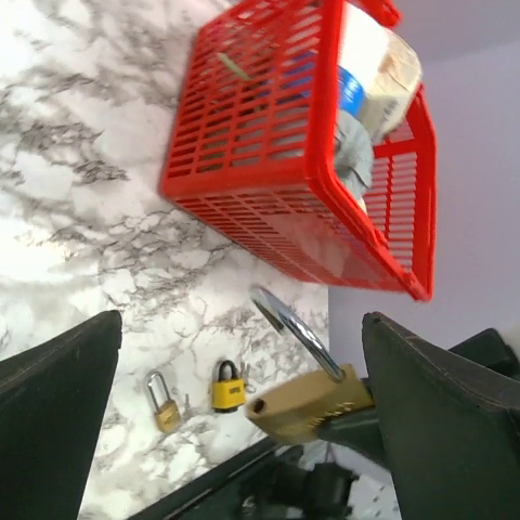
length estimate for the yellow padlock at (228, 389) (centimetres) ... 7
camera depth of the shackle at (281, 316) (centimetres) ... 20
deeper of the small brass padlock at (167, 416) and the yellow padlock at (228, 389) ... yellow padlock
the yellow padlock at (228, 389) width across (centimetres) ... 5
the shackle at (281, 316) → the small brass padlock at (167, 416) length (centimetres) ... 36
